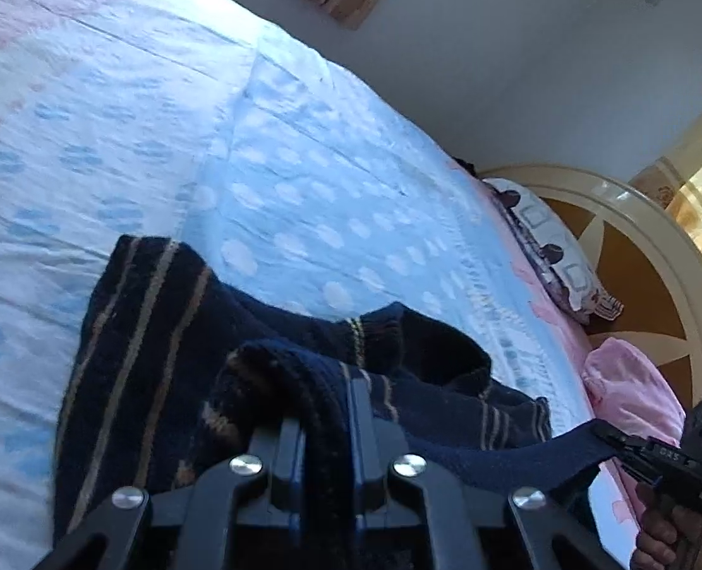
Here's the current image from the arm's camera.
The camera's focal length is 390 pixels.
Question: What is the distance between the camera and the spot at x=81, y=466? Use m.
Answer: roughly 0.099 m

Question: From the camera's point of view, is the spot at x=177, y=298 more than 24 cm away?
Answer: no

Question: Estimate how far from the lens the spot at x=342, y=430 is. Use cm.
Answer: roughly 9.5 cm

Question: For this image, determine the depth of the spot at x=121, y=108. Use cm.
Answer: roughly 24.8 cm

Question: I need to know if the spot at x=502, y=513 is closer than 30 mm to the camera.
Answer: no

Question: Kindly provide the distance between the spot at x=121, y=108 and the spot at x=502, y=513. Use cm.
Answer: roughly 34.0 cm

